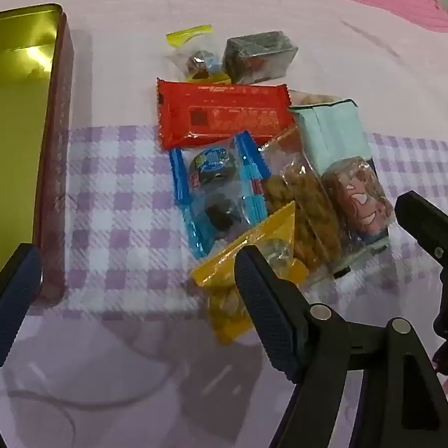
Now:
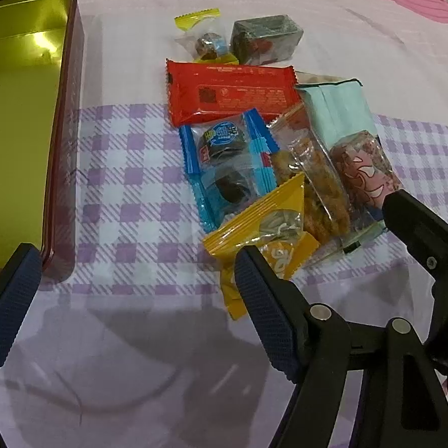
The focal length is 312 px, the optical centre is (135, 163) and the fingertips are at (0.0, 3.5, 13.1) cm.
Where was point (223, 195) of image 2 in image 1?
[213, 223]
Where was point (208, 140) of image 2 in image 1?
[198, 165]
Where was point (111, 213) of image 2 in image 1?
[101, 239]
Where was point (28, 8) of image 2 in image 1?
[17, 23]
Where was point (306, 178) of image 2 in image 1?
[298, 205]
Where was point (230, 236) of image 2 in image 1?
[220, 264]
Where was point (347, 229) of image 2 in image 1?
[338, 255]
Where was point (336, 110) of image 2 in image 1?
[329, 134]
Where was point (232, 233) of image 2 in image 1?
[222, 262]
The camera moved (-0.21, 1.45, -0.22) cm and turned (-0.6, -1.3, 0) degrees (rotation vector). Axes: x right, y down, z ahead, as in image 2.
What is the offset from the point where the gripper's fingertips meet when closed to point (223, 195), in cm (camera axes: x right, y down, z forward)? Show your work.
Same point in image 1: (213, 223)
Lens distortion: small
Without the rotation = (213, 223) rotated by (0.6, 1.3, 0) degrees = (220, 220)
Shift in y = 220 − 195 = 25 px
Pixels from centre = 220 − 163 = 57 px
Depth = (focal length × move down − pixels from centre × move ahead) ÷ shift = (312 × 1.45 − 57 × (-0.22)) ÷ 25 = (452.4 − (-12.54)) ÷ 25 = 464.94 ÷ 25 = 18.6 cm
Right of the camera ≈ 5.4 cm
Down from the camera ≈ 2.0 cm
Offset = (right, down, depth) − fingertips = (5.4, 2.0, 18.6) − (0.0, 3.5, 13.1) = (5.4, -1.5, 5.5) cm
Between the fingers? no
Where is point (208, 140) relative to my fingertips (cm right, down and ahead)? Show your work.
Same point in image 1: (198, 165)
Lens distortion: small
Without the rotation = (198, 165) rotated by (0.6, 1.3, 0) degrees = (205, 162)
Shift in y = 162 − 140 = 22 px
Pixels from centre = 162 − 163 = -1 px
Depth = (focal length × move down − pixels from centre × move ahead) ÷ shift = (312 × 1.45 − (-1) × (-0.22)) ÷ 22 = (452.4 − 0.22) ÷ 22 = 452.18 ÷ 22 = 20.6 cm
Right of the camera = (x − centre x) × depth ÷ focal length = (208 − 135) × 20.6 ÷ 312 = 4.8 cm
Down from the camera = (y − centre y) × depth ÷ focal length = (140 − 163) × 20.6 ÷ 312 = -1.5 cm
Offset = (right, down, depth) − fingertips = (4.8, -1.5, 20.6) − (0.0, 3.5, 13.1) = (4.8, -5.0, 7.5) cm
Between the fingers? no
